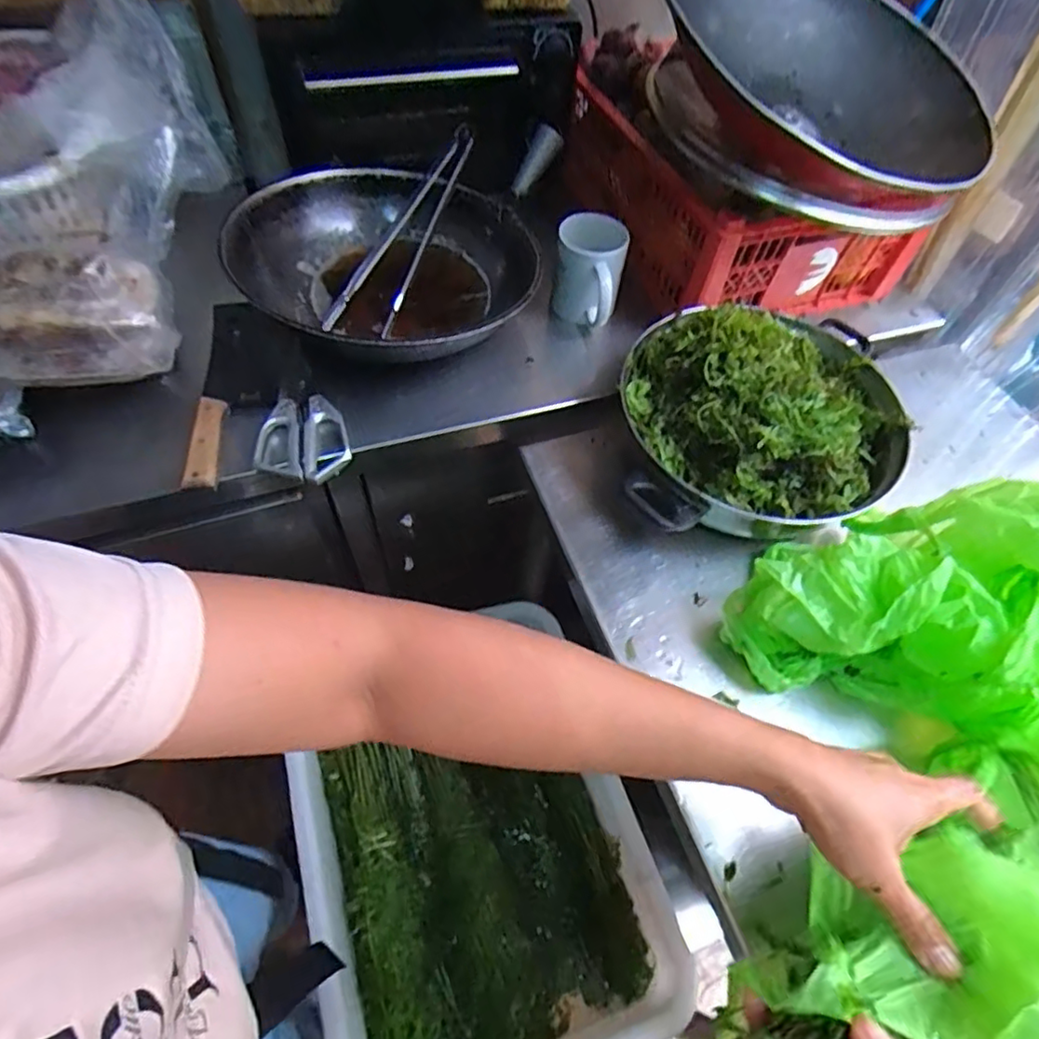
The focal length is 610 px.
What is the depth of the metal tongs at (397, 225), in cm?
74.2
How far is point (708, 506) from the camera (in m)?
0.54
